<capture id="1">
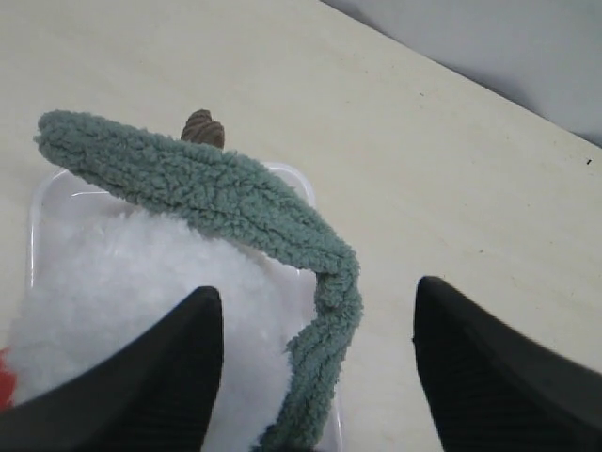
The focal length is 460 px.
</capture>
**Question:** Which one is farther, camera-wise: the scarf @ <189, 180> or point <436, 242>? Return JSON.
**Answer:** {"estimate": "point <436, 242>"}

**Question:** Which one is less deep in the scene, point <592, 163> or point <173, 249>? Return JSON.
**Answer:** {"estimate": "point <173, 249>"}

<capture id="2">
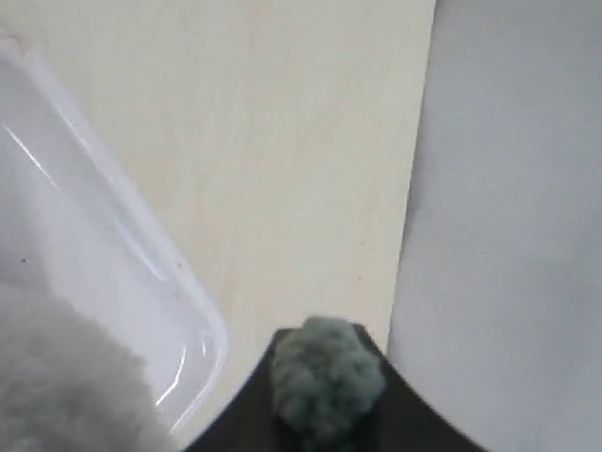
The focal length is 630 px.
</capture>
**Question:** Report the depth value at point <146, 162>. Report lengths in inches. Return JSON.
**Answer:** {"estimate_in": 9.0}

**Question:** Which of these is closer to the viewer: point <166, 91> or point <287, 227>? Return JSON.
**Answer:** {"estimate": "point <166, 91>"}

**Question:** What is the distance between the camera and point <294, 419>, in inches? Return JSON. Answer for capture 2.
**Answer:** {"estimate_in": 3.3}

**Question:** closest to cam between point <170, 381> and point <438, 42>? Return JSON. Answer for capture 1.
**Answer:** {"estimate": "point <170, 381>"}

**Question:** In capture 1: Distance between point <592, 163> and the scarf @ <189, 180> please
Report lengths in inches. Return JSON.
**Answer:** {"estimate_in": 17.8}

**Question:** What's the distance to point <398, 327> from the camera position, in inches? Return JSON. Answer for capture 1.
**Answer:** {"estimate_in": 14.2}

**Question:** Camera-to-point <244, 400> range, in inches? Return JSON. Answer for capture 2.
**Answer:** {"estimate_in": 3.5}

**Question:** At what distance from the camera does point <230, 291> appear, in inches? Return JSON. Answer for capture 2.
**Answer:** {"estimate_in": 11.6}

